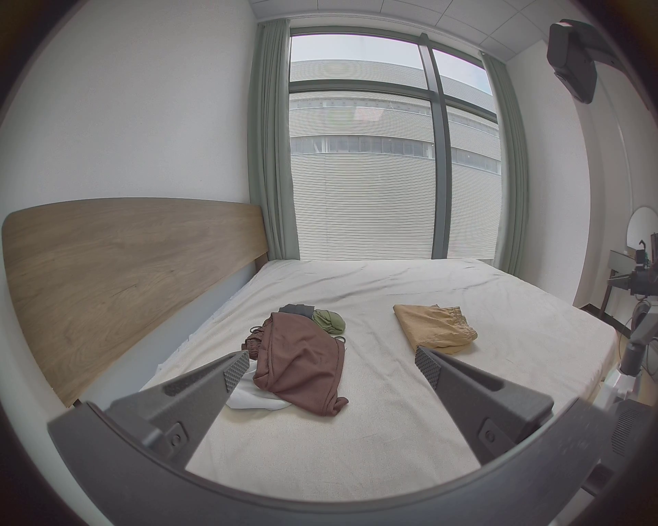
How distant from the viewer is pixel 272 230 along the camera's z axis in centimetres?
140.7

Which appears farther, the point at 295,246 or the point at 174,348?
the point at 295,246

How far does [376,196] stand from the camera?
4.895ft

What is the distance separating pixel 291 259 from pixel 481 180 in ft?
6.673

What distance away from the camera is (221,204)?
0.828 meters

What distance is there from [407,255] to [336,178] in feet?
3.200

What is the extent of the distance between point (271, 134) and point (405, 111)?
126.2cm

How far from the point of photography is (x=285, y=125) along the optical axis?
1.163 m

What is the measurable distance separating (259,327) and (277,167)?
1.211 metres

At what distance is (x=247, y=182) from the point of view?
126.3cm

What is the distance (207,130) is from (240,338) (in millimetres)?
1050

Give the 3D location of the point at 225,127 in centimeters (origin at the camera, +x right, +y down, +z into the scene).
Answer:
(-66.2, -87.2, 85.8)

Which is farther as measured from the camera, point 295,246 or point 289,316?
point 295,246

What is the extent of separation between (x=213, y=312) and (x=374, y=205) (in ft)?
4.707

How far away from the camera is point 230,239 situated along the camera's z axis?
2.945 feet

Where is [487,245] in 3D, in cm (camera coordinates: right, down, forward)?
(169.3, -19.4, 149.2)

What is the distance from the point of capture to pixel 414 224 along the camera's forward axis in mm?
1561

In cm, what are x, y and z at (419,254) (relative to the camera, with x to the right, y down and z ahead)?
(89.5, -8.8, 162.8)

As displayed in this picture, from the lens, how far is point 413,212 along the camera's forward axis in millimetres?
1536

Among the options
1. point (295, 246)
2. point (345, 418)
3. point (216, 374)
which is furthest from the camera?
point (295, 246)

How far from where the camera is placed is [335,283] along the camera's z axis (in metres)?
1.003

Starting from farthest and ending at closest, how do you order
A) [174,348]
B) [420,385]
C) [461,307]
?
[461,307] → [174,348] → [420,385]
